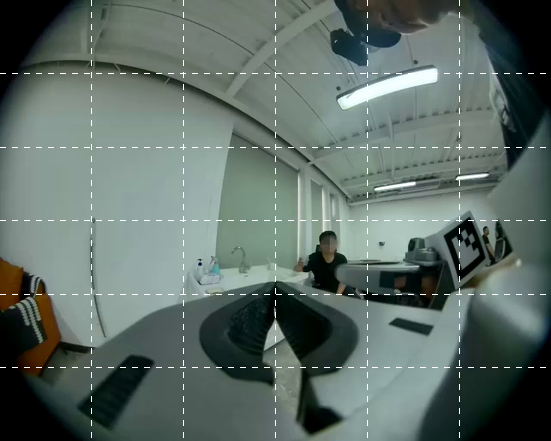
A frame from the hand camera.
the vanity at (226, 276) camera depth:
1.1 meters
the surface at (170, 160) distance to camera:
0.9 meters
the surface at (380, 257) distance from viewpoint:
3.6 meters
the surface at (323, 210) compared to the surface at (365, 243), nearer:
the surface at (323, 210)
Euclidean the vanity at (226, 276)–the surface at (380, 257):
4.8 meters
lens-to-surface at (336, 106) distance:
1.3 meters
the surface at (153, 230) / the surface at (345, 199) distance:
4.9 meters
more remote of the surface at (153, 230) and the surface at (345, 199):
the surface at (345, 199)
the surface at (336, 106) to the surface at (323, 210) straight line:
2.2 meters
